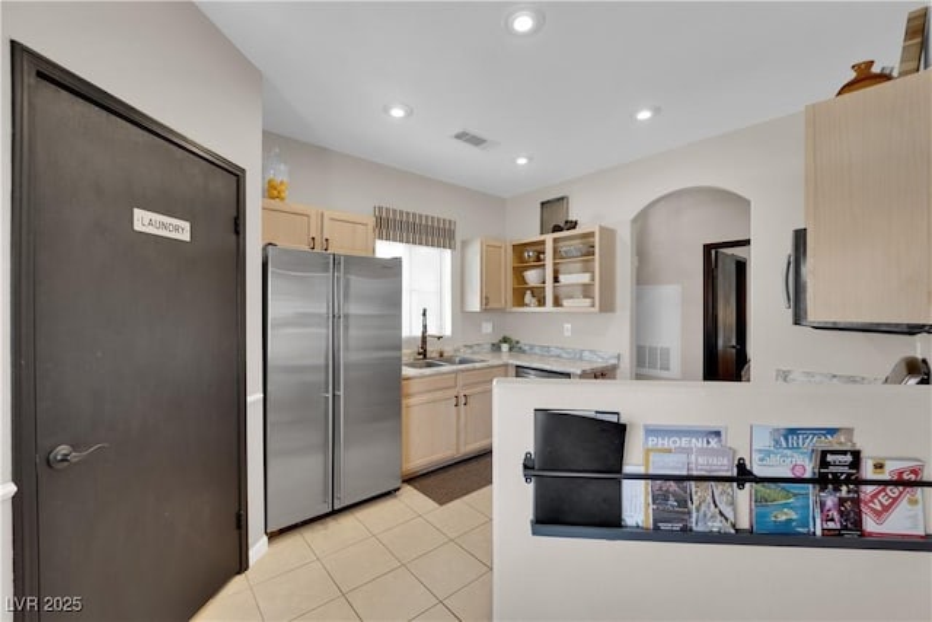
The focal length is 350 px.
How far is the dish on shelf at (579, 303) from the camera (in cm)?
345.4
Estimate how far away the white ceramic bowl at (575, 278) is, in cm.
345.5
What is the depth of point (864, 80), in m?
0.974
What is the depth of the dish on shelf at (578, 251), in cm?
356.0
